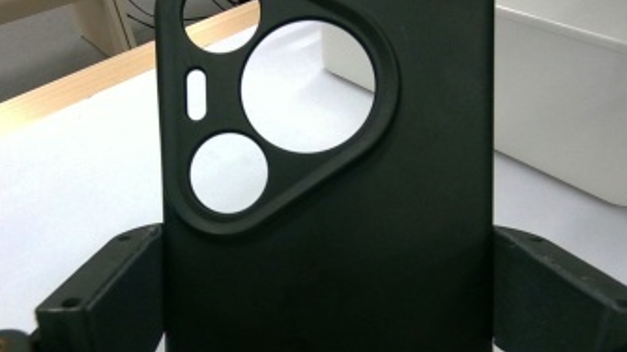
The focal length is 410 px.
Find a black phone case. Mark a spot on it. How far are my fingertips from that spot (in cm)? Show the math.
Where the fingertips would meet: pixel (324, 246), depth ≈ 11.4 cm
Black phone case: pixel (326, 296), depth ≈ 8.2 cm
Forward = object depth - fingertip depth = 8.2 - 11.4 = -3.2 cm
Right of the fingertips ≈ -0.2 cm
Down from the fingertips ≈ 0.8 cm
Total distance = √(forward² + right² + down²) = √((-3.2)² + (-0.2)² + 0.8²) = 3.3 cm
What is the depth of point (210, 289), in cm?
8.3
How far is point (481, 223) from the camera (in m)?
0.081
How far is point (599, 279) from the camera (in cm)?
6.5
